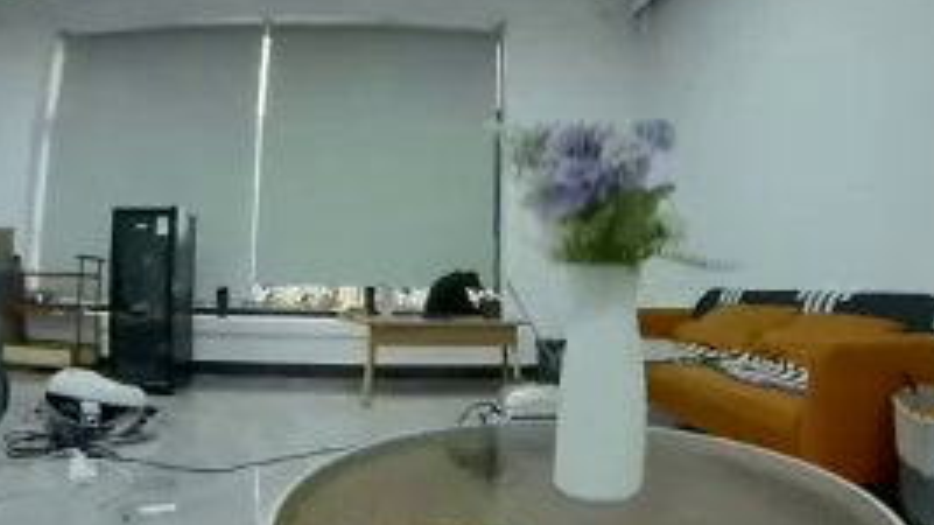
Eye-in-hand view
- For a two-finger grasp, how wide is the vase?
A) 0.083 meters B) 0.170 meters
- A
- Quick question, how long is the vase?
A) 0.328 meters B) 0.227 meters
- B
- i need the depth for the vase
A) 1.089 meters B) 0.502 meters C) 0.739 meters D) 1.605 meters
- B
